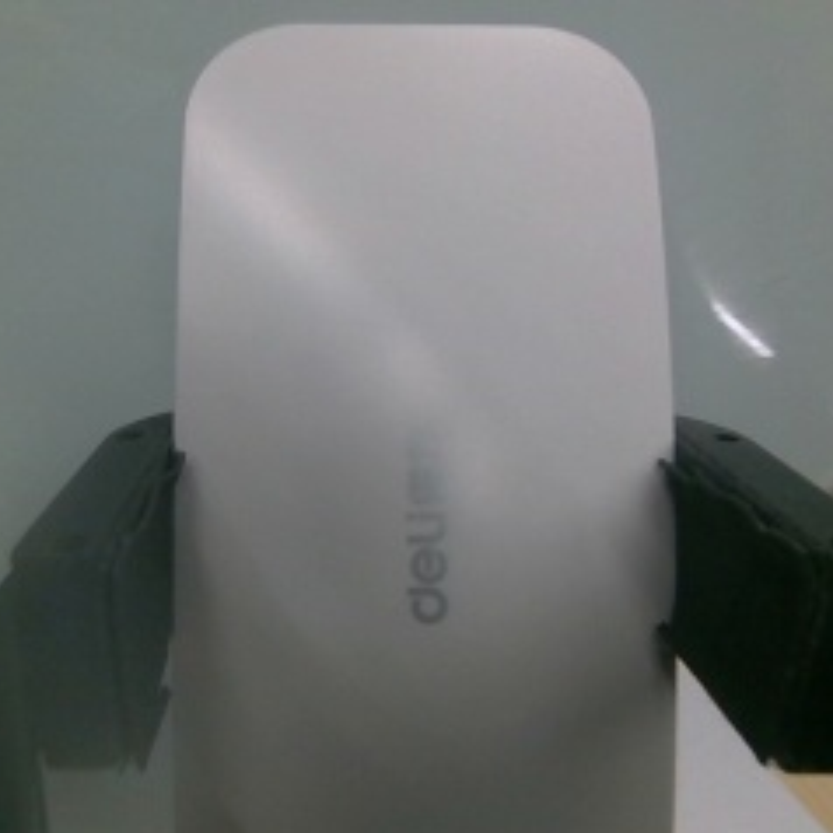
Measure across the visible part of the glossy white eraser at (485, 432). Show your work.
True span ~ 5.7 cm
Opposite edges: (176, 432), (670, 432)
Span in the image = 670 - 176 = 494 px
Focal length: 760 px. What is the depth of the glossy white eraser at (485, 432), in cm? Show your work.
Depth = focal length * true span / span in the image = 760 * 5.7 / 494 = 8.8 cm
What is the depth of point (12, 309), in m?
0.166
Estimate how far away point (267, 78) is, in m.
0.095
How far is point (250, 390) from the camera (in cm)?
8.9
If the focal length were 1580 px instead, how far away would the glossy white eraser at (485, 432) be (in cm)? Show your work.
Depth = focal length * true span / span in the image = 1580 * 5.7 / 494 = 18.2 cm
